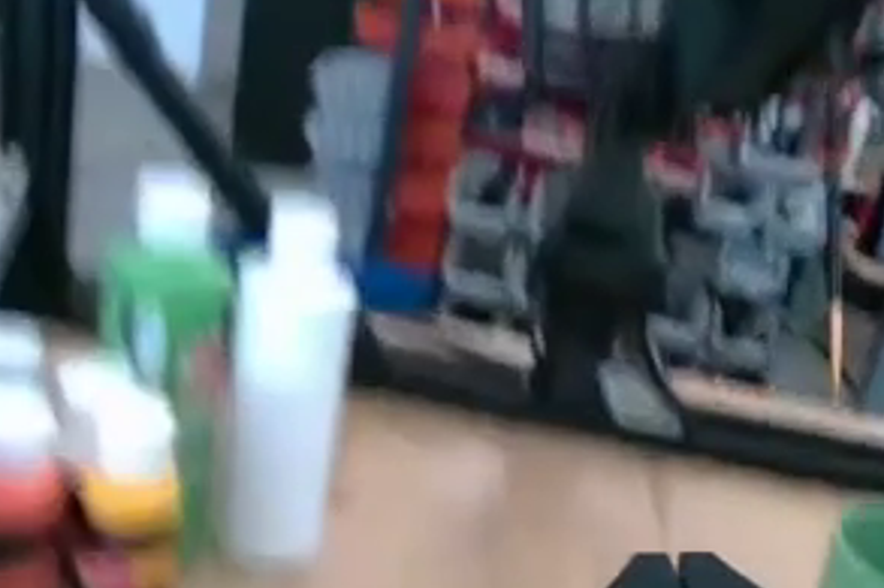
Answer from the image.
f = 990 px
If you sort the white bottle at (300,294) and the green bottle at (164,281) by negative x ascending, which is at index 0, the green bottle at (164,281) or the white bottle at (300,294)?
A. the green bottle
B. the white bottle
B
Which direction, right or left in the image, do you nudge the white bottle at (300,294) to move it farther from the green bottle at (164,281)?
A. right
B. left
A
